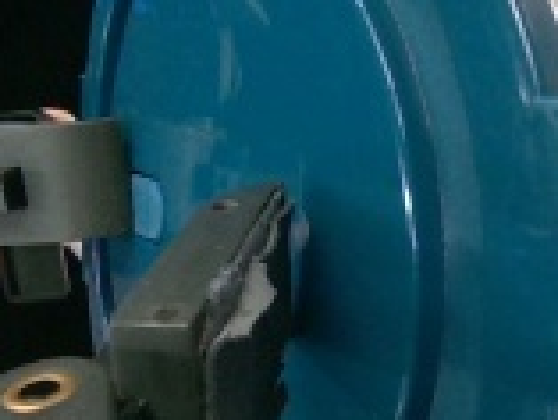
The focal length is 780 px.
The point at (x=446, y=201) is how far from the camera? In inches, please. Around 2.9 inches.
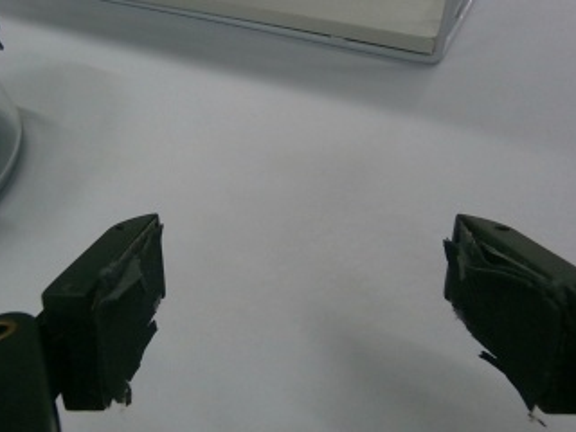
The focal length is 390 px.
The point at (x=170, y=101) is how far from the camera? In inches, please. Around 9.0 inches.
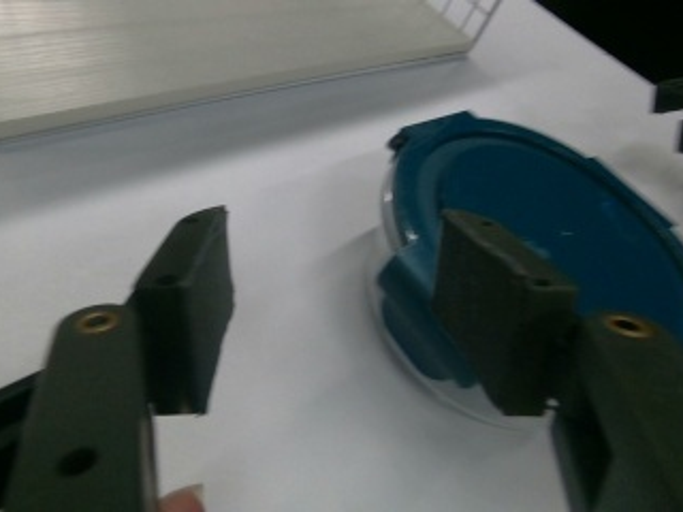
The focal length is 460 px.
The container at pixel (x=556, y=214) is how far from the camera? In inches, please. Around 8.8 inches.
